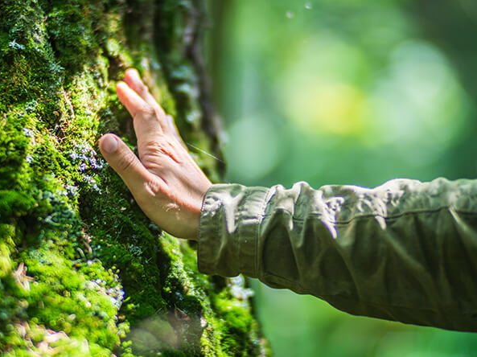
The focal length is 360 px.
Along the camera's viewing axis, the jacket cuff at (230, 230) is 15 inches out.
